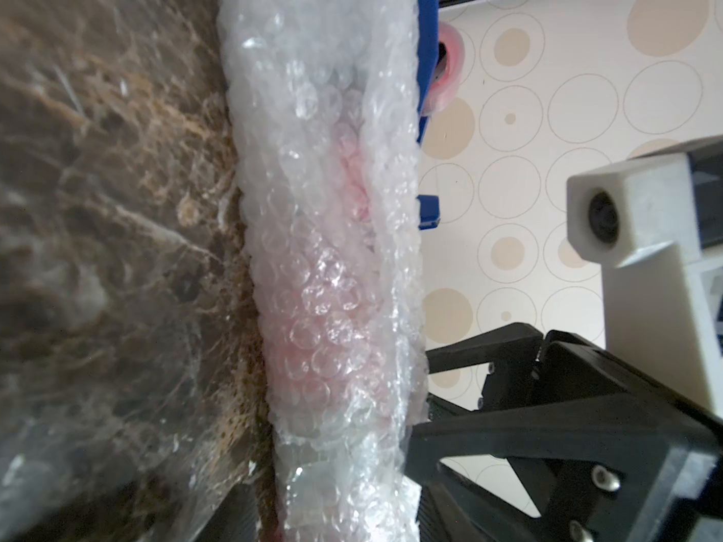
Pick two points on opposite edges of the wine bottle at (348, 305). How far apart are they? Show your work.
Physical span ≈ 6.0 cm
Edge pixels: (256, 308), (421, 303)
Span in the image = sqrt((421 - 256)^2 + (308 - 303)^2) = 165 px
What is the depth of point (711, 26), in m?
0.541
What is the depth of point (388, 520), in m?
0.121
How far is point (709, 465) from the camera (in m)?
0.098
